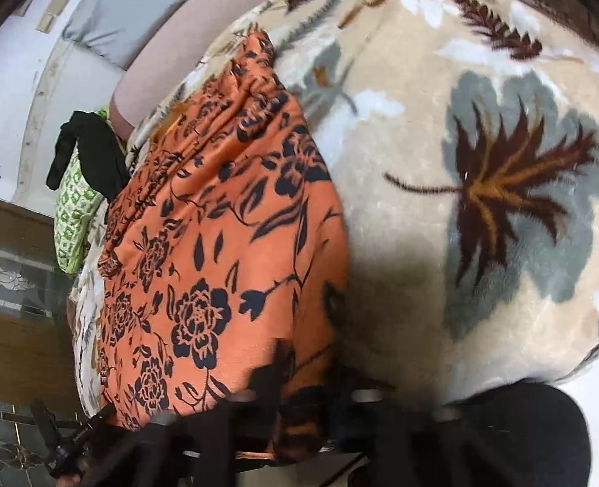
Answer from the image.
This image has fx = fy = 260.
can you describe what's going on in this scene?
the camera is looking at what seems to be a bed or couch with a leaf-patterned plush cover and an orange floral cloth lying on it. there's a green and white patterned item with something black draped on it off to the left, and dark blurry parts, probably the gripper, along the bottom edge.

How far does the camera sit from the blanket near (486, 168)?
10.4 cm

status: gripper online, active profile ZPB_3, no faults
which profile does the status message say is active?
the active profile is ZPB_3.

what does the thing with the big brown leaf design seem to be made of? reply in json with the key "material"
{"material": "soft plush fabric"}

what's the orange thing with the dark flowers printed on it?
it's a piece of patterned cloth, maybe a garment or a sheet, lying bunched up.

